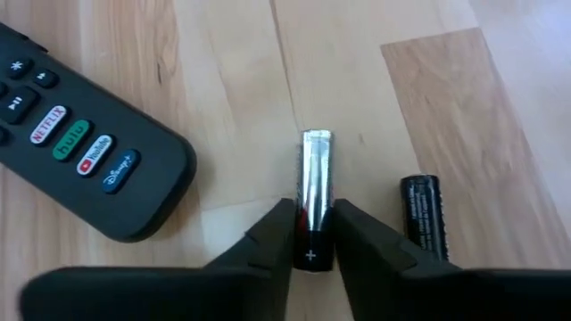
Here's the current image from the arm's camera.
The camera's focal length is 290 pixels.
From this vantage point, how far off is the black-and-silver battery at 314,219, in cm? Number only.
9.3
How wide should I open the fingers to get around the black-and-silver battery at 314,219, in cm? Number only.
1.2
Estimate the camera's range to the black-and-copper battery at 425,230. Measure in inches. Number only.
3.8
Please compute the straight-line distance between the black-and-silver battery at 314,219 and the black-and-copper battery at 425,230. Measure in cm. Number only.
3.8
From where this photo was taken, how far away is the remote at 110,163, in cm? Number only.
9.2
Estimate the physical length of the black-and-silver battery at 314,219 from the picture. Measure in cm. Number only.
4.6
